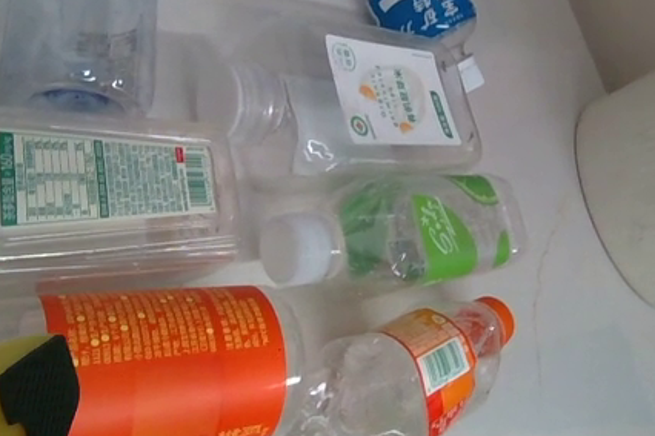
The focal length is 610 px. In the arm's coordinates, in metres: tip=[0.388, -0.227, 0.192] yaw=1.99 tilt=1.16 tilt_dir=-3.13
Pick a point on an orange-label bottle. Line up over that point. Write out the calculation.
Orange-label bottle: pixel (160, 384)
Going straight down, the gripper lands at: (91, 426)
Error right in the image ~ 0.016 m
Error up in the image ~ 0.012 m
Image right, in the arm's axes = (cos(yaw), sin(yaw)) = (cos(1.99), sin(1.99)) = (-0.407, 0.913)
Image up, in the arm's axes = (-sin(yaw), cos(yaw)) = (-0.913, -0.407)
Move = error right * image right + error up * image up = 0.016 * (-0.407, 0.913) + 0.012 * (-0.913, -0.407) = (-0.017, 0.010) m
Goal = tip + move = (0.388, -0.227) + (-0.017, 0.010) = (0.371, -0.217) m
Distance to move = sqrt((-0.017)**2 + 0.010**2) = 0.01972 m
Lined up before moving (within 0.02 m)? 0.01972 < 0.02, so yes
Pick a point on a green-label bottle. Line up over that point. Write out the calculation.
Green-label bottle: pixel (423, 231)
Going straight down, the gripper lands at: (91, 426)
Error right in the image ~ 0.139 m
Error up in the image ~ 0.097 m
Image right, in the arm's axes = (cos(yaw), sin(yaw)) = (cos(1.99), sin(1.99)) = (-0.407, 0.913)
Image up, in the arm's axes = (-sin(yaw), cos(yaw)) = (-0.913, -0.407)
Move = error right * image right + error up * image up = 0.139 * (-0.407, 0.913) + 0.097 * (-0.913, -0.407) = (-0.145, 0.087) m
Goal = tip + move = (0.388, -0.227) + (-0.145, 0.087) = (0.243, -0.140) m
Distance to move = sqrt((-0.145)**2 + 0.087**2) = 0.169 m
Lined up before moving (within 0.02 m)? 0.169 >= 0.02, so no
